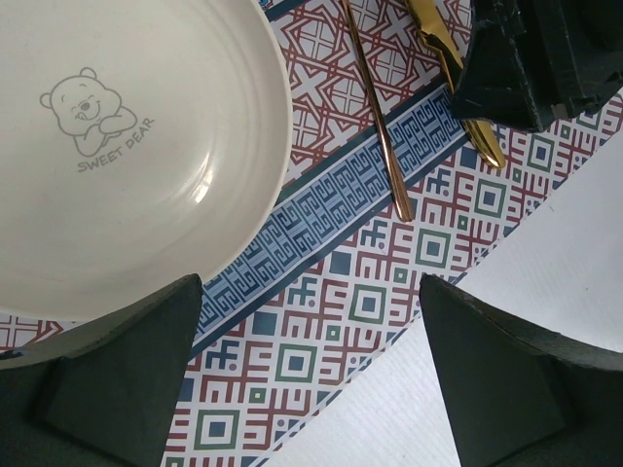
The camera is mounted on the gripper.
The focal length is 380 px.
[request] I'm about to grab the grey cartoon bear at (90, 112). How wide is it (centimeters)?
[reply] Approximately 3.3 centimeters.
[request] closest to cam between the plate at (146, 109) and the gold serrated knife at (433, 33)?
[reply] The plate.
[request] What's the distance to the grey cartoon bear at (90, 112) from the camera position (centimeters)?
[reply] Approximately 19.4 centimeters.
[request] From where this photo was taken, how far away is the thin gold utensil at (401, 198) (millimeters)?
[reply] Approximately 261 millimeters.
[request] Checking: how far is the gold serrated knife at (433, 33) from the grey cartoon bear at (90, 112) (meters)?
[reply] Approximately 0.218 meters.
